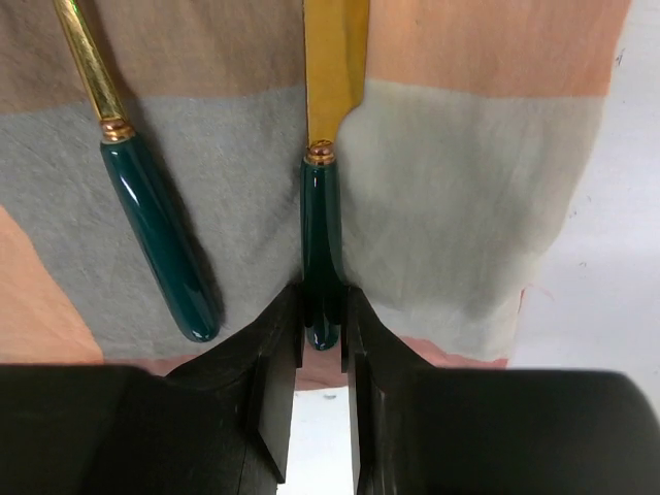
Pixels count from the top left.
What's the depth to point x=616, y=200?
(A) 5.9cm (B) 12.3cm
(B)

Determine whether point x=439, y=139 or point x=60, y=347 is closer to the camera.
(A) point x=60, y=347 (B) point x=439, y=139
(B)

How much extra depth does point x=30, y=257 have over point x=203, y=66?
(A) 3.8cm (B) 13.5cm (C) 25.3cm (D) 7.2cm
(A)

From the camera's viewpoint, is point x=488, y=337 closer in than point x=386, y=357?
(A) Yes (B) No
(B)

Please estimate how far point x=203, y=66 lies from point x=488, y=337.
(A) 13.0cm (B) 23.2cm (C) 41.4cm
(A)

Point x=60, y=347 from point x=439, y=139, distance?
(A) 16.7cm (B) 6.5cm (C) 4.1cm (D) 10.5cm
(A)

